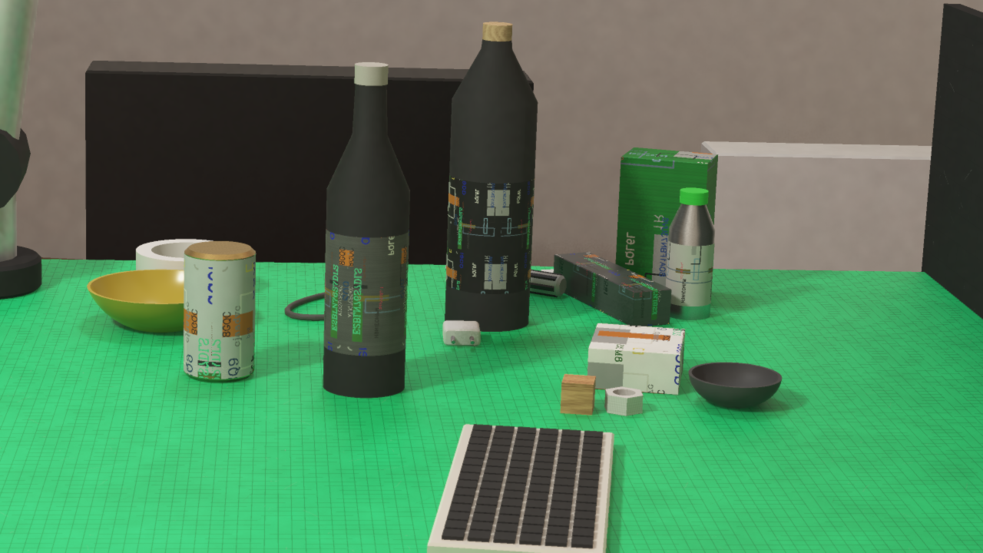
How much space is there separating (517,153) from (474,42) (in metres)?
2.94

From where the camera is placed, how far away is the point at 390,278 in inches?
78.88

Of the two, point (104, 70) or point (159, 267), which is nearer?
point (159, 267)

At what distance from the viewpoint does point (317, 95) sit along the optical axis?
3.67m

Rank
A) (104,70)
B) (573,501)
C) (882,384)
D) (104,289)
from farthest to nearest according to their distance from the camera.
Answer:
(104,70)
(104,289)
(882,384)
(573,501)

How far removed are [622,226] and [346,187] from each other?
0.52m

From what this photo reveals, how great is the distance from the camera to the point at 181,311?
2.19m

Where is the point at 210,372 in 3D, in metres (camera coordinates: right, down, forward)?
(-0.259, 0.089, 2.046)

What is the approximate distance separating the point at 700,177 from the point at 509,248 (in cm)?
26.0

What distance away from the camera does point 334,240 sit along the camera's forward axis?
200.1 cm

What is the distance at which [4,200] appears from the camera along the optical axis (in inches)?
90.74

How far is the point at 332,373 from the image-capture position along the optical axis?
2.03 metres

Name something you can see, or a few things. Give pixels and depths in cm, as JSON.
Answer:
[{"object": "bowl", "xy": [142, 290], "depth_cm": 230.0}, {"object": "box", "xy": [614, 289], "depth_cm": 233.8}]

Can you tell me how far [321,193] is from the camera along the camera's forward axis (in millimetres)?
3711

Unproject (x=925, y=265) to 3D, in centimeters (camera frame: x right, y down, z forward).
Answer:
(51.2, -1.3, 261.4)

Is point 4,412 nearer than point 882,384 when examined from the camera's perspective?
Yes

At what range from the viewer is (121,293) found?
2285 millimetres

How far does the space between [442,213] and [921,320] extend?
1.47m
